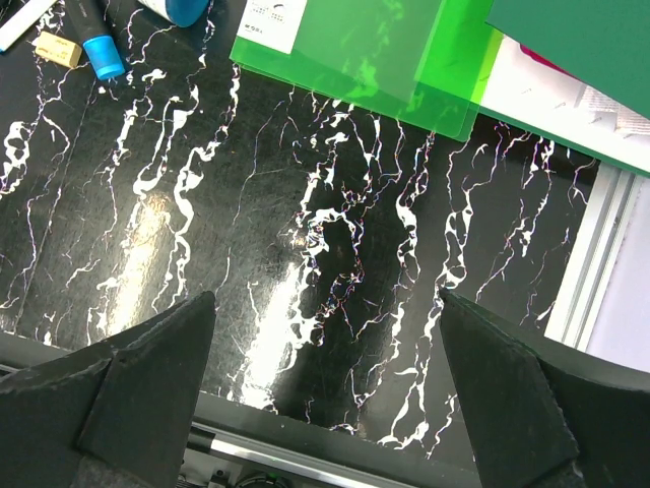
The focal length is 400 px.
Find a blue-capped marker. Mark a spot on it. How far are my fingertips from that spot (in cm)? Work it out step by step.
Where the fingertips would meet: pixel (324, 300), depth ≈ 14.9 cm
Blue-capped marker: pixel (86, 17), depth ≈ 36.5 cm
Forward = object depth - fingertip depth = 36.5 - 14.9 = 21.6 cm
Right of the fingertips ≈ -22.3 cm
Down from the fingertips ≈ -23.3 cm
Straight-line distance = sqrt(forward^2 + right^2 + down^2) = sqrt(21.6^2 + (-22.3)^2 + (-23.3)^2) = 38.8 cm
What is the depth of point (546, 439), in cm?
7.6
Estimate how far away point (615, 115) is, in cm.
40.1
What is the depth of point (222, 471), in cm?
39.6
